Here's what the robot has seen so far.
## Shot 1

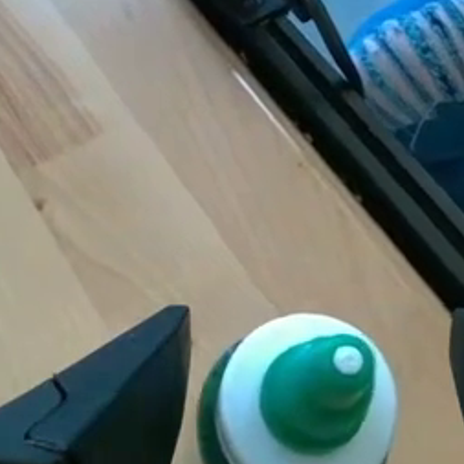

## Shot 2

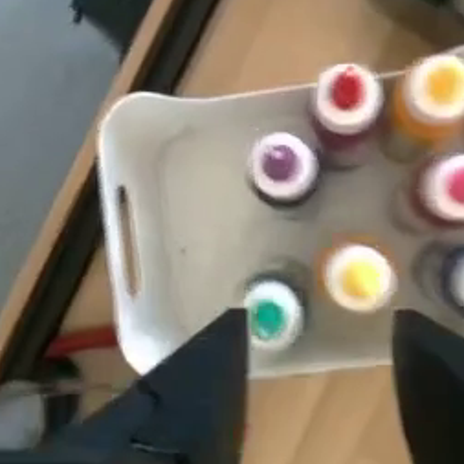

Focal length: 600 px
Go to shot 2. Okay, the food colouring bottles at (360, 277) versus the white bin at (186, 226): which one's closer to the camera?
the food colouring bottles
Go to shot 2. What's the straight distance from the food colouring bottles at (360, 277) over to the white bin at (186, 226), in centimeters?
14.0 centimeters
